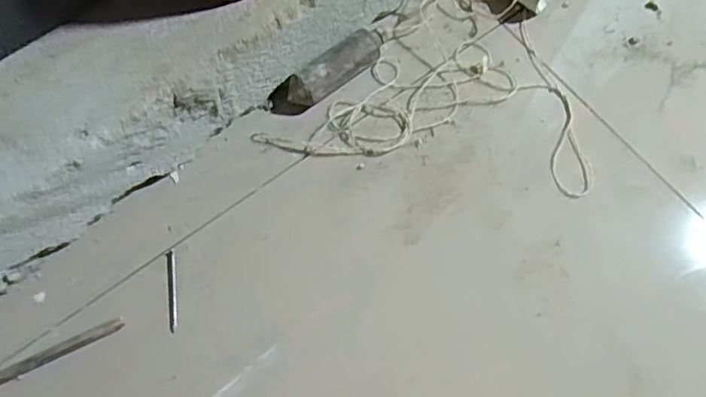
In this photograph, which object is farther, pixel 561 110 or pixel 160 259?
pixel 561 110

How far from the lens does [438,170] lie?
1.241 feet

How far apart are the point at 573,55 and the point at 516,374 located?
8.91 inches

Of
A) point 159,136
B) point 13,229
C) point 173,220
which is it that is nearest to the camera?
point 13,229

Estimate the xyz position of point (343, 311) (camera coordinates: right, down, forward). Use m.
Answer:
(-0.006, 0.068, 0.344)

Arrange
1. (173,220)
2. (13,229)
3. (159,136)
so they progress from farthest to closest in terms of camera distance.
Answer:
1. (173,220)
2. (159,136)
3. (13,229)

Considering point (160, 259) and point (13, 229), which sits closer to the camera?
point (13, 229)

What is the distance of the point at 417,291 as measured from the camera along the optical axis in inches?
13.79

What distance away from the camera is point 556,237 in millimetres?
364

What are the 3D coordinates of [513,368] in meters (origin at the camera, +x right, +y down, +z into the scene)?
(0.094, 0.100, 0.337)

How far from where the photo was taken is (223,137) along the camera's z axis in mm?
382

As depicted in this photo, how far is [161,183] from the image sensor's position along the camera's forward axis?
1.209 feet

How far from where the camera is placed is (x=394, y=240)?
0.358 m

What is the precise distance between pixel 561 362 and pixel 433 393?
0.078 m

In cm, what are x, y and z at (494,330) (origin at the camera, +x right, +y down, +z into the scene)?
(8.5, 7.9, 34.4)

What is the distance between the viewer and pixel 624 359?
0.340 meters

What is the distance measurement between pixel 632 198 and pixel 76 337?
35.3 centimetres

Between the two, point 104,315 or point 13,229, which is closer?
point 13,229

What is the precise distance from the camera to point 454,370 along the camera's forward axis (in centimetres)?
33.6

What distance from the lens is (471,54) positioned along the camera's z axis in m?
0.407

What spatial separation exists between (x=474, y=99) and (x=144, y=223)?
233mm

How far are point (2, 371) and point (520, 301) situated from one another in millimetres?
303

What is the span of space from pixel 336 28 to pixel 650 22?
0.233 metres
